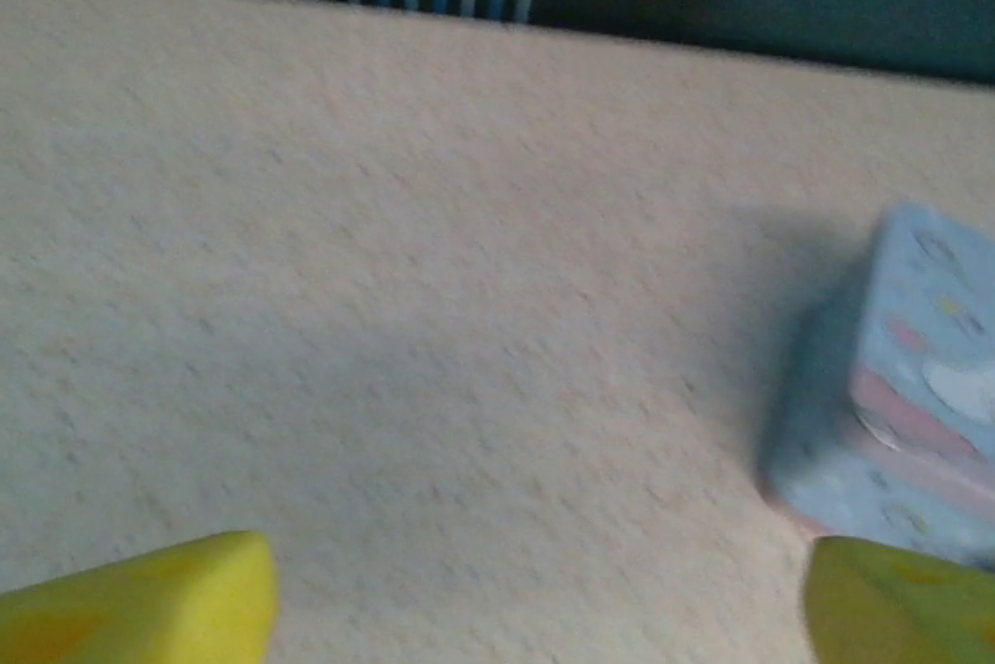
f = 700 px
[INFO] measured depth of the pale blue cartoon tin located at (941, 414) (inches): 9
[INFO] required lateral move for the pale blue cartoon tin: right
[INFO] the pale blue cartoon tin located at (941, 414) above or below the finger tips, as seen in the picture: above
